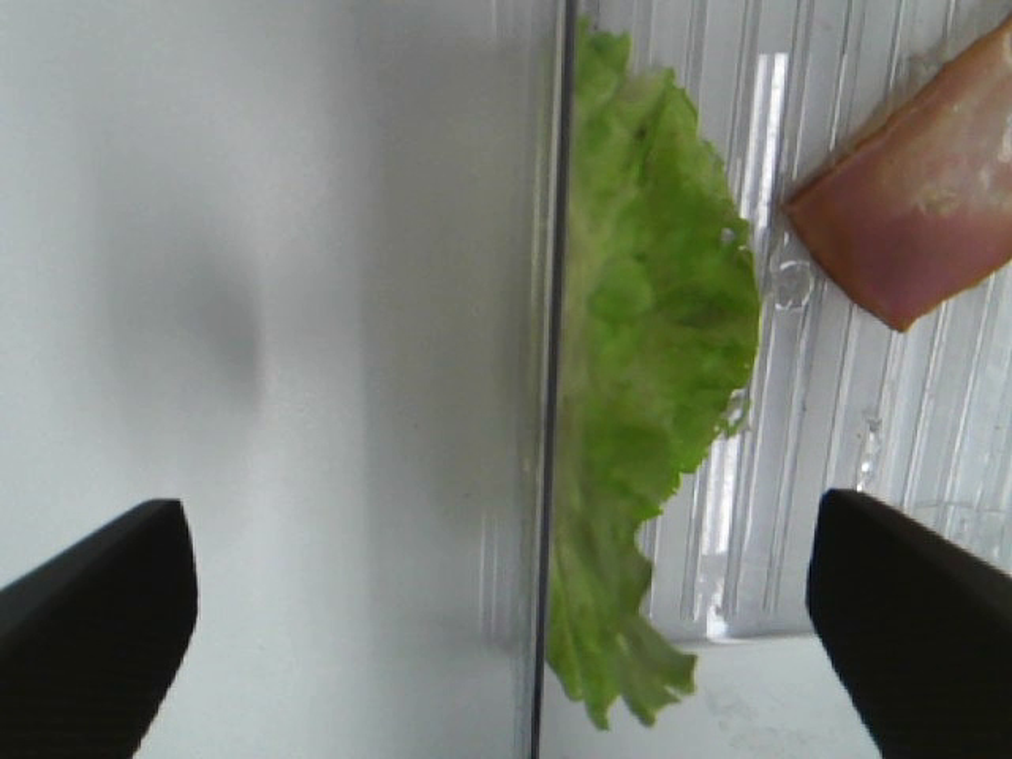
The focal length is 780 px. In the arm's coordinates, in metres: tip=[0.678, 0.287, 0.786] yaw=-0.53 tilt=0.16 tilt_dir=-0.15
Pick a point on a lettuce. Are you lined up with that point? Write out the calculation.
Lettuce: pixel (655, 362)
Going straight down, the gripper lands at: (463, 414)
Offset right in the picture ~ 0.041 m
Offset up in the picture ~ 0.013 m
Picture right, in the arm's axes = (cos(yaw), sin(yaw)) = (cos(-0.53), sin(-0.53)) = (0.863, -0.506)
Picture up, in the arm's axes = (-sin(yaw), cos(yaw)) = (0.506, 0.863)
Move = offset right * picture right + offset up * picture up = 0.041 * (0.863, -0.506) + 0.013 * (0.506, 0.863) = (0.042, -0.010) m
Goal = tip + move = (0.678, 0.287) + (0.042, -0.010) = (0.720, 0.277) m
Length of the move = sqrt(0.042**2 + (-0.010)**2) = 0.043 m
Lined up (within 0.02 m)? 0.043 >= 0.02, so no
